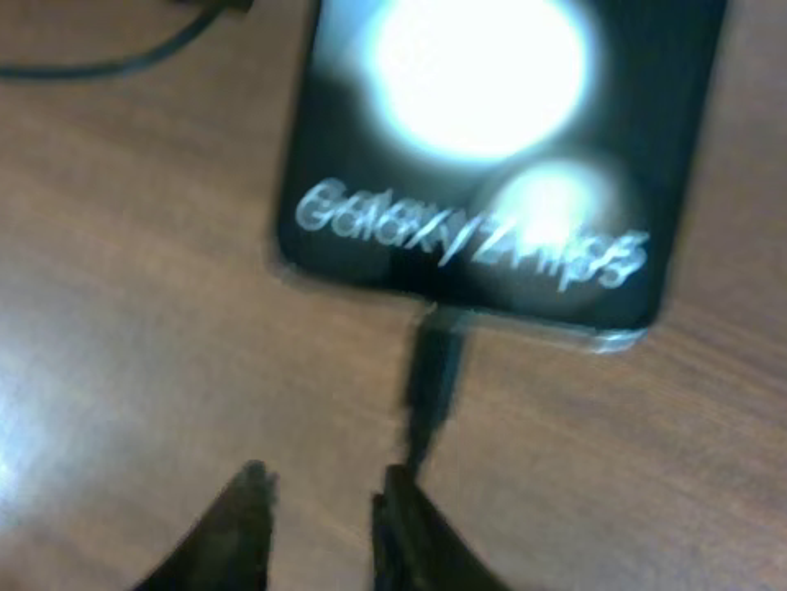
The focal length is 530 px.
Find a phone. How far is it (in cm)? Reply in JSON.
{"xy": [499, 120], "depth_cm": 9.2}
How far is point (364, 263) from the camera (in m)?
0.095
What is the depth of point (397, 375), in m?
0.324
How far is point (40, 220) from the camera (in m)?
0.379
